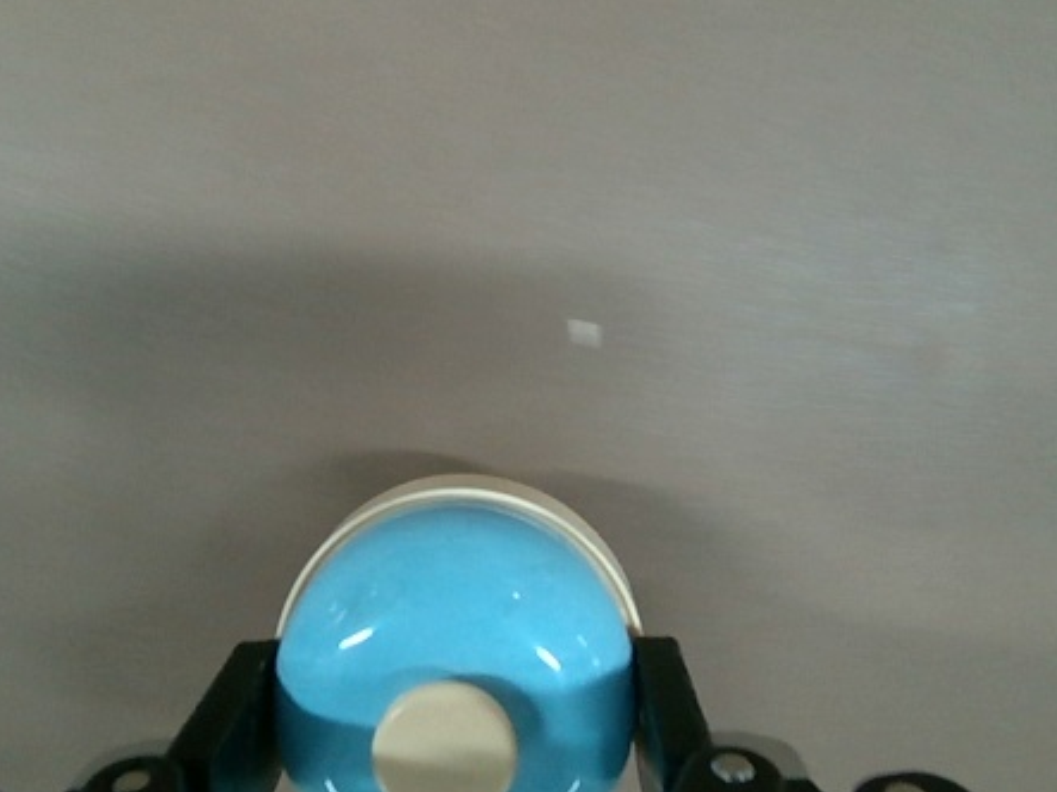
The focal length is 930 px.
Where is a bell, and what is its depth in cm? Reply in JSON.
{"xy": [454, 688], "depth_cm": 12.3}
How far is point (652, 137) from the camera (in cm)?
19.1
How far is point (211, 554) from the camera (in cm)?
19.6
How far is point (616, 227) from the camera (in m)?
0.192
